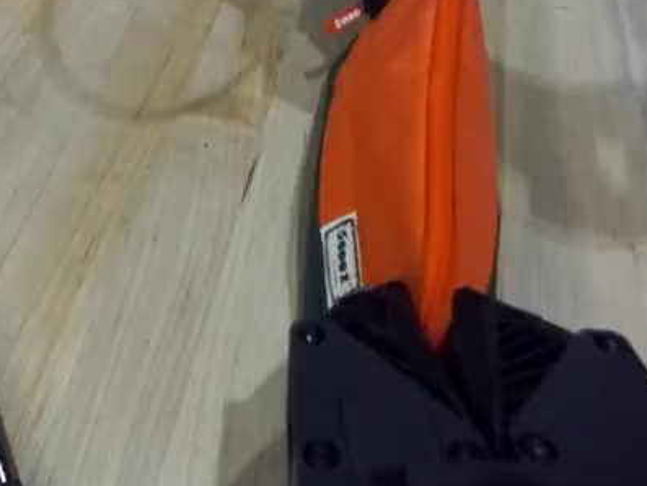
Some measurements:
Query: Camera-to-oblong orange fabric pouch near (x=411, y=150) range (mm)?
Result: 208 millimeters.
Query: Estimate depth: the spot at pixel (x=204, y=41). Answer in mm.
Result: 343 millimeters.
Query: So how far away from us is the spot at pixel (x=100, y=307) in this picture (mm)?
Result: 247 millimeters.
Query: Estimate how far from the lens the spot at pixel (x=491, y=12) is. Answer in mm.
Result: 420 millimeters.
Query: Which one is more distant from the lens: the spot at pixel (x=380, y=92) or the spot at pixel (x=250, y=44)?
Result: The spot at pixel (x=250, y=44).
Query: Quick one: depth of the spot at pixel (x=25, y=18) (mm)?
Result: 321 millimeters.
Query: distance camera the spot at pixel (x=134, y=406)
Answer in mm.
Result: 230 millimeters.
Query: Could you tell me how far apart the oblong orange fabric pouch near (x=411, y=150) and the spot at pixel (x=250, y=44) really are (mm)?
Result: 181 millimeters.
